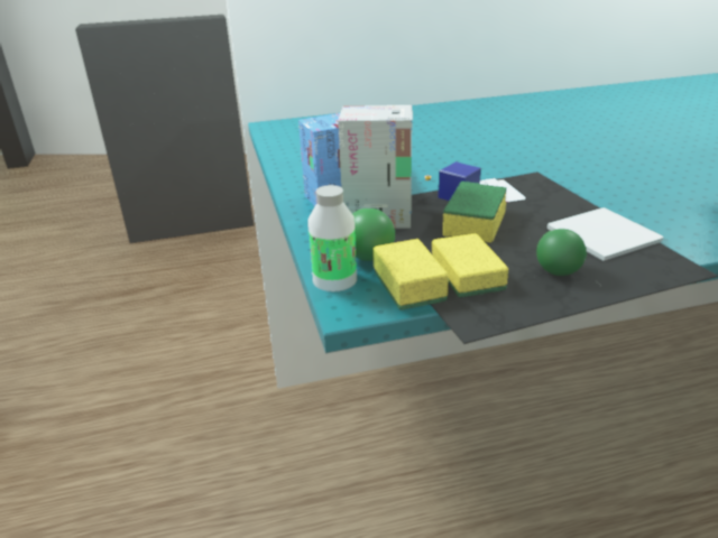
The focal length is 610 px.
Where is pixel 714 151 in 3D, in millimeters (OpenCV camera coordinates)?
(630, -208, 1074)

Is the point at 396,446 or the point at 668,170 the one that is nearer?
the point at 668,170

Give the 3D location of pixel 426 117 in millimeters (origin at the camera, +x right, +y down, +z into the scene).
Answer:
(146, -328, 1306)

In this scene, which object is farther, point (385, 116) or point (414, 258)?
point (385, 116)

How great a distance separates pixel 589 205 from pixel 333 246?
428 millimetres

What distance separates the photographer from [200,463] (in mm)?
1473

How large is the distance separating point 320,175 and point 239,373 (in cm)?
101.8

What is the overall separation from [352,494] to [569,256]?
904mm

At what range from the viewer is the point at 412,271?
26.65 inches

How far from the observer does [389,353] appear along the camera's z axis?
1.739 m

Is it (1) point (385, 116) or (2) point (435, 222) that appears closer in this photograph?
(1) point (385, 116)

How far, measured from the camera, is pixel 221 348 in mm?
1863

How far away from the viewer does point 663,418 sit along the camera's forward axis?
155.2cm

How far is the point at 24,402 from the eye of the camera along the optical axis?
66.05 inches

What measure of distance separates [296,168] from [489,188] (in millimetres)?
366

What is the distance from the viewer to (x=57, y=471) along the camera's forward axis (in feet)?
4.808

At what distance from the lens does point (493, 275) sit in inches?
27.13

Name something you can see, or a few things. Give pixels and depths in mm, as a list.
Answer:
- sponge (411, 275): 671 mm
- bottle (332, 241): 685 mm
- ball (371, 232): 731 mm
